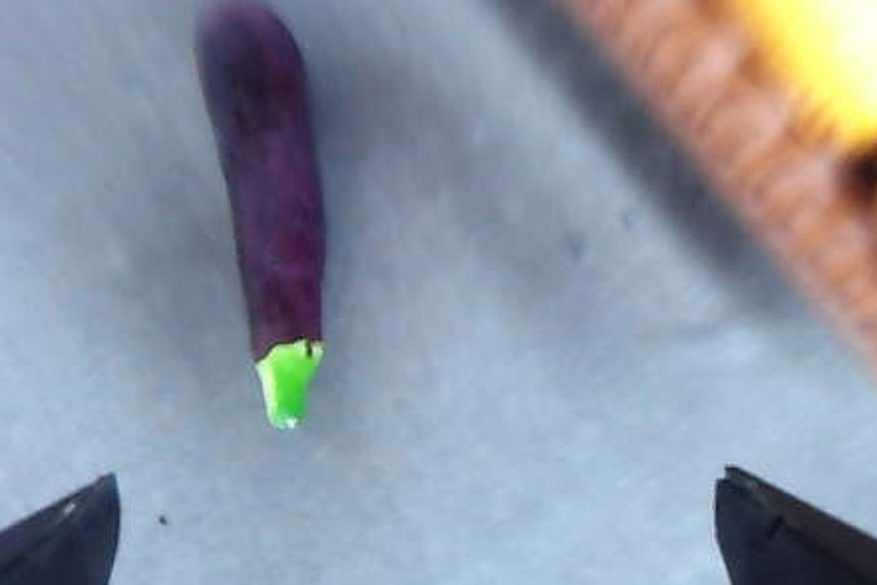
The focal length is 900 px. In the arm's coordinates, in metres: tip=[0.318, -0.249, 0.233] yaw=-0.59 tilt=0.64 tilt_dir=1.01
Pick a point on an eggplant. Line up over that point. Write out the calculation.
Eggplant: pixel (271, 197)
Going straight down, the gripper lands at: (438, 553)
Offset right in the image ~ -0.062 m
Offset up in the image ~ 0.131 m
Image right, in the arm's axes = (cos(yaw), sin(yaw)) = (cos(-0.59), sin(-0.59)) = (0.831, -0.556)
Image up, in the arm's axes = (-sin(yaw), cos(yaw)) = (0.556, 0.831)
Move = offset right * image right + offset up * image up = -0.062 * (0.831, -0.556) + 0.131 * (0.556, 0.831) = (0.021, 0.143) m
Goal = tip + move = (0.318, -0.249) + (0.021, 0.143) = (0.339, -0.106) m
Distance to move = sqrt(0.021**2 + 0.143**2) = 0.145 m
Lined up to begin with (within 0.02 m)? 0.145 >= 0.02, so no
